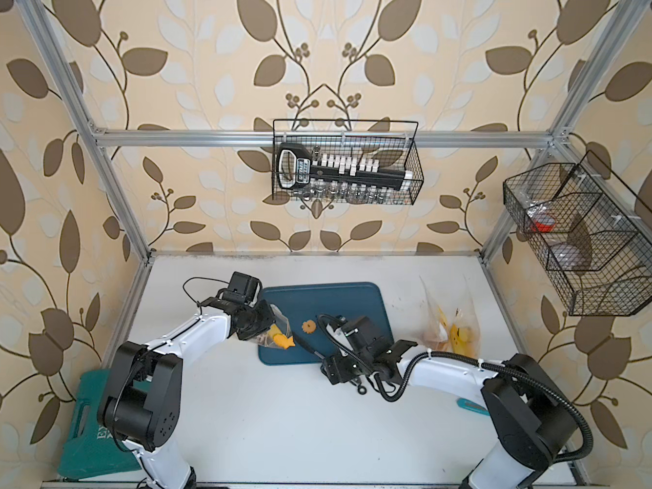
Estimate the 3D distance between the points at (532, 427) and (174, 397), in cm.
47.4
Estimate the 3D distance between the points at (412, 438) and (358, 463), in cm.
14.3
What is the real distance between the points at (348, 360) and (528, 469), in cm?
39.0
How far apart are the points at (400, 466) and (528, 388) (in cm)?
40.2
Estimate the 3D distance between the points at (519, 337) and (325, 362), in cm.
64.6
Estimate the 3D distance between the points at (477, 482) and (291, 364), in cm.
48.3
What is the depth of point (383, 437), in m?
0.857
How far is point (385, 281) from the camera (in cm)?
116.1
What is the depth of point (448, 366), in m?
0.568
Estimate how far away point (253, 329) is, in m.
0.824
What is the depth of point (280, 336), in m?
0.995
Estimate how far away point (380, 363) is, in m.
0.674
